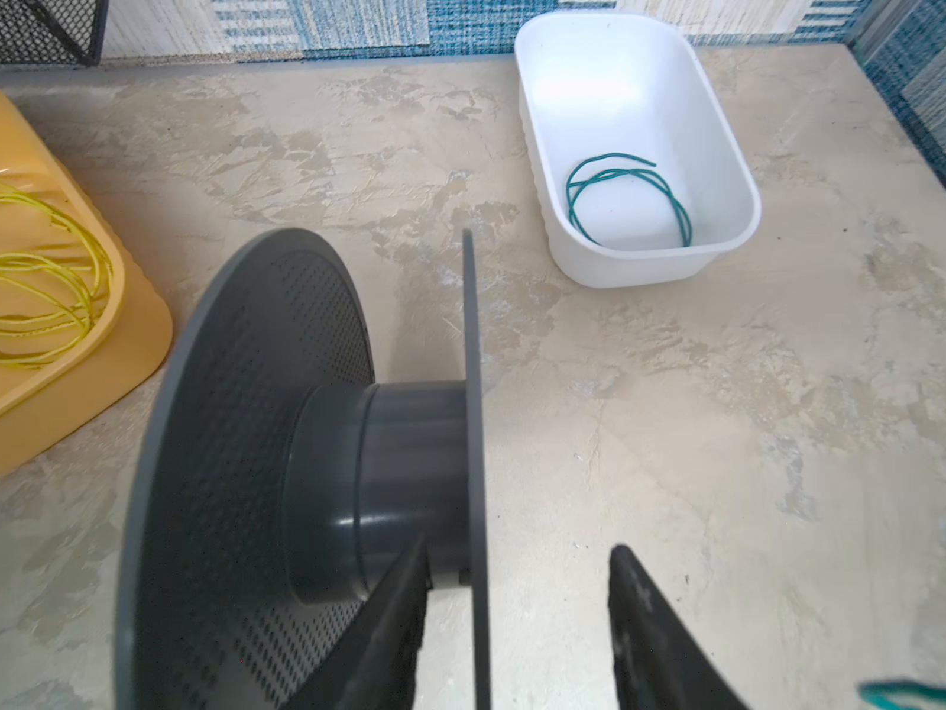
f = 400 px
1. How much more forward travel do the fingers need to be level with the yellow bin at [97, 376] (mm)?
Around 141 mm to go.
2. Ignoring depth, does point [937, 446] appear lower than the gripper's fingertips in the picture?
No.
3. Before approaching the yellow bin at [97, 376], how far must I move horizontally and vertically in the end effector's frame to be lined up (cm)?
The gripper should go 24.4 cm left and 3.3 cm down.
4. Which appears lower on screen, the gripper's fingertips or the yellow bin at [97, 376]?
The gripper's fingertips are lower in the picture.
